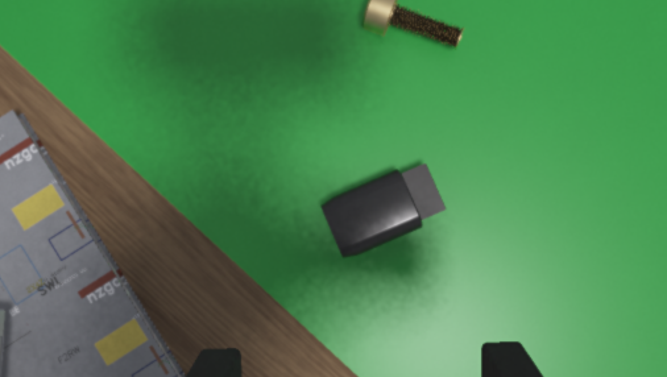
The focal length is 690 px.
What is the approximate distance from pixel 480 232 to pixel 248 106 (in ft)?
0.360

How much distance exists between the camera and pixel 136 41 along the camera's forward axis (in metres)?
0.294

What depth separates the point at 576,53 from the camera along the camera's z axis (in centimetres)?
28.6

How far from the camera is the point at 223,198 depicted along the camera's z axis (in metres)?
0.289

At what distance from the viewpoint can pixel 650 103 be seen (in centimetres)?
28.3

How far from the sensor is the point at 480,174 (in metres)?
0.284

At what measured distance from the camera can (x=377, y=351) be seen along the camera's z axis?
0.282 metres

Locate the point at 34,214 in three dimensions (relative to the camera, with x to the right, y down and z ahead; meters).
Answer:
(-0.121, 0.010, 0.283)

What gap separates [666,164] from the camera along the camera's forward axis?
0.922 ft

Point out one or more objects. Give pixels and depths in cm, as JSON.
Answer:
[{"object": "plug", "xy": [381, 210], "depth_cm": 27.1}, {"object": "bolt", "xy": [404, 19], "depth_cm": 27.6}]

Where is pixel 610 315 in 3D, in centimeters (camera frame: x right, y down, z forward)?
(11.3, 5.2, 27.8)

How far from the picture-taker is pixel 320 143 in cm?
28.8
